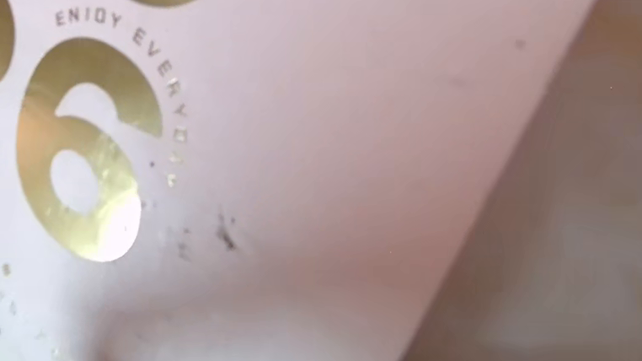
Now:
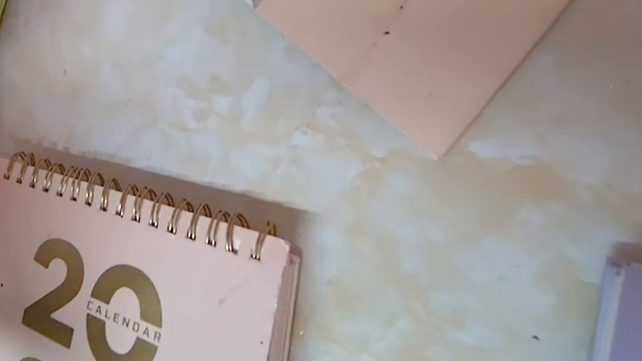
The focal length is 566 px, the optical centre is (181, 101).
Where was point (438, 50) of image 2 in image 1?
out of view
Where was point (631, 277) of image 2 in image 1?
out of view
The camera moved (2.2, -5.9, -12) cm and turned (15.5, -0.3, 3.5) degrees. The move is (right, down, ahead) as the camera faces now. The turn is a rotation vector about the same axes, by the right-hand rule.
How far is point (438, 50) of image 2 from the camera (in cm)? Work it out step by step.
Match in image 1: out of view, so can't triangulate
Depth ≈ 17.1 cm
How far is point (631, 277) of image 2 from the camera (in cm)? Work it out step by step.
Match in image 1: out of view, so can't triangulate
Depth ≈ 13.6 cm
